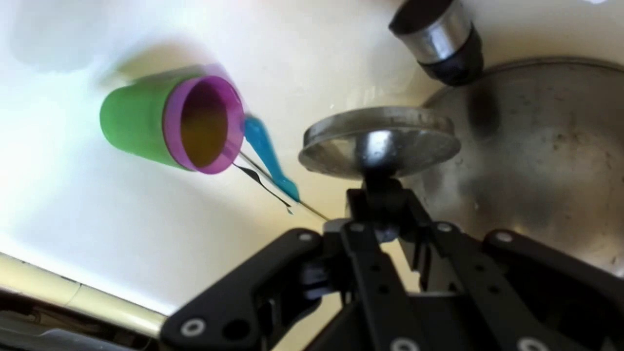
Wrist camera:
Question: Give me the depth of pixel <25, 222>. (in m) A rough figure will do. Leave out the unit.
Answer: 0.31

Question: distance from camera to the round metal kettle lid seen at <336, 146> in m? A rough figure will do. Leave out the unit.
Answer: 0.15

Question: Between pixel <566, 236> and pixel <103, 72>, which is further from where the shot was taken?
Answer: pixel <103, 72>

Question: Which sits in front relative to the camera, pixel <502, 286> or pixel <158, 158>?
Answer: pixel <502, 286>

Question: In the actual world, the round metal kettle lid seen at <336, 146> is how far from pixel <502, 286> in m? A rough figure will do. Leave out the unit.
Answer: 0.08

